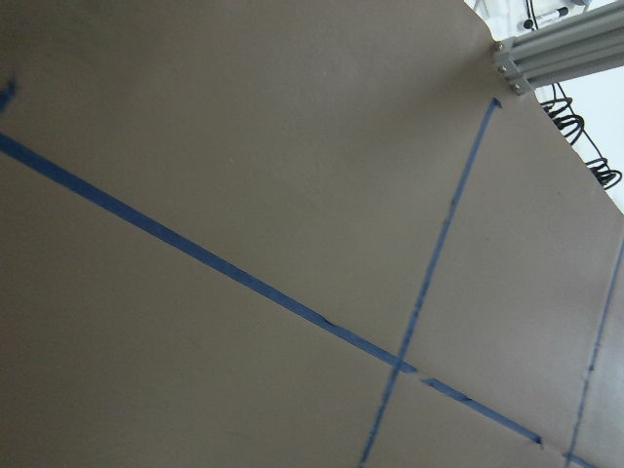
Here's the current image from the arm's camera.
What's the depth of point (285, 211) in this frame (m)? about 0.388 m
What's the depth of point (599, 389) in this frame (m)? about 0.609 m
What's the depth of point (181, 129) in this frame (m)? about 0.348 m
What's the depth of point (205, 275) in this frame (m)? about 0.350 m
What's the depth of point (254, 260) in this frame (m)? about 0.372 m
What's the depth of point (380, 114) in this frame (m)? about 0.447 m
